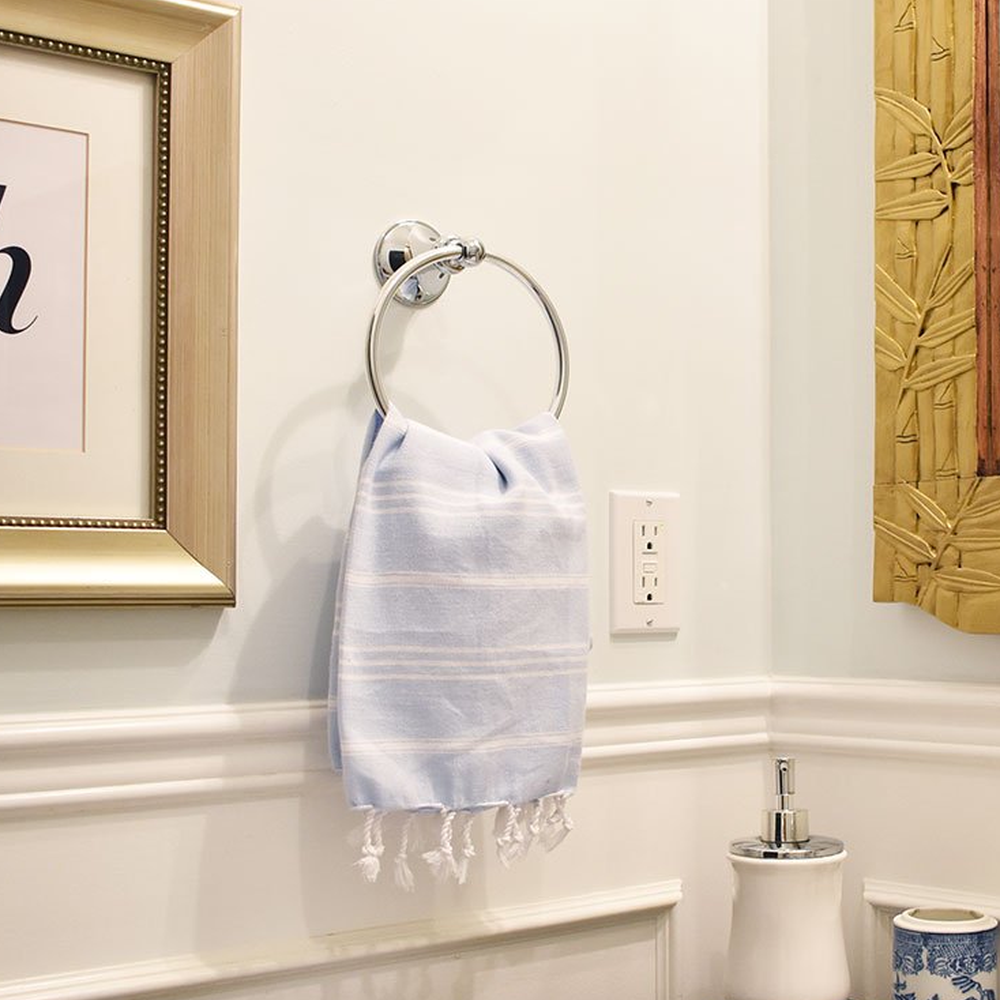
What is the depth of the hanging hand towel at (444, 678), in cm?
115.4
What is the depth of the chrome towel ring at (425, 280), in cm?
123.8
